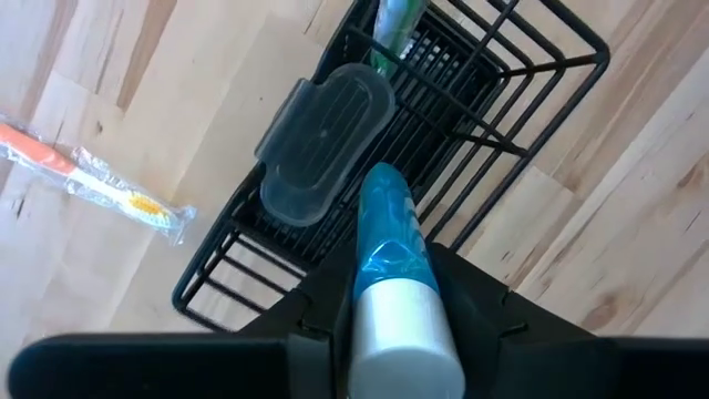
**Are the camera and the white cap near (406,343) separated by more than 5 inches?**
No

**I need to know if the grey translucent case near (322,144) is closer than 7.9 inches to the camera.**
Yes

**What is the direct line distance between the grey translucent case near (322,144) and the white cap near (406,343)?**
2.9 inches

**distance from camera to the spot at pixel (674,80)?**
8.2 inches

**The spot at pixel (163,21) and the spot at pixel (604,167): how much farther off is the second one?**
1.2 inches

